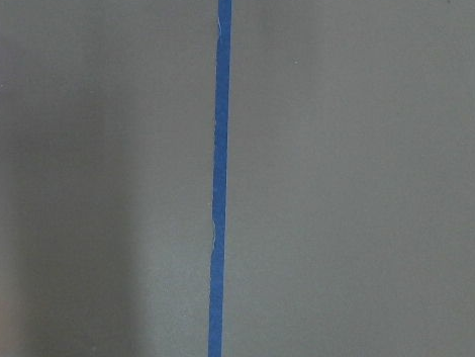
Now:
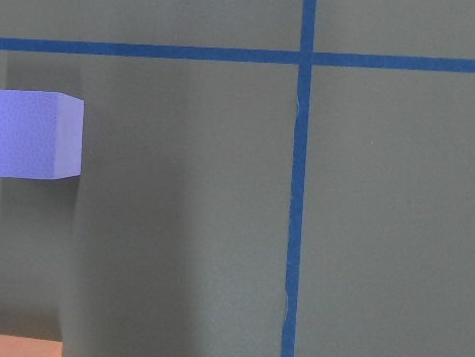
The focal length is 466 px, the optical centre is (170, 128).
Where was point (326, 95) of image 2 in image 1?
[248, 14]
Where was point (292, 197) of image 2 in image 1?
[217, 123]
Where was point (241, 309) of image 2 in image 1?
[168, 242]
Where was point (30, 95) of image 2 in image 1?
out of view
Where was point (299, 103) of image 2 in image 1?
[221, 24]
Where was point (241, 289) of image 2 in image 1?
[167, 221]
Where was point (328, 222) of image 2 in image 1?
[254, 147]
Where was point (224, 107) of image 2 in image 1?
[143, 31]
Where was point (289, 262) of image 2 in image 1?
[216, 190]
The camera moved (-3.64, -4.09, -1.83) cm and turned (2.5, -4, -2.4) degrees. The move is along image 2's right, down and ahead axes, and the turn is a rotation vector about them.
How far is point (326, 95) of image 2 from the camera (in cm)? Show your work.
Same point in image 1: (248, 14)
Lens distortion: small
With the camera's turn undone = (248, 14) rotated by (-2.5, 4, 2.4) degrees = (285, 38)
Parallax in y = 38 - 95 = -57 px
Pixels from centre = 38 - 128 = -90 px
Depth = (focal length · move down - pixels from centre · move ahead) / parallax = (466 · (-4.09) - (-90) · (-1.83)) / (-57) = (-1905.94 - 164.7) / (-57) = -2070.64 / (-57) = 36.3 cm
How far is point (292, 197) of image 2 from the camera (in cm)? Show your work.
Same point in image 1: (217, 123)
Lens distortion: small
With the camera's turn undone = (217, 123) rotated by (-2.5, 4, 2.4) degrees = (250, 146)
Parallax in y = 146 - 197 = -51 px
Pixels from centre = 146 - 128 = 18 px
Depth = (focal length · move down - pixels from centre · move ahead) / parallax = (466 · (-4.09) - 18 · (-1.83)) / (-51) = (-1905.94 - (-32.94)) / (-51) = -1873 / (-51) = 36.7 cm
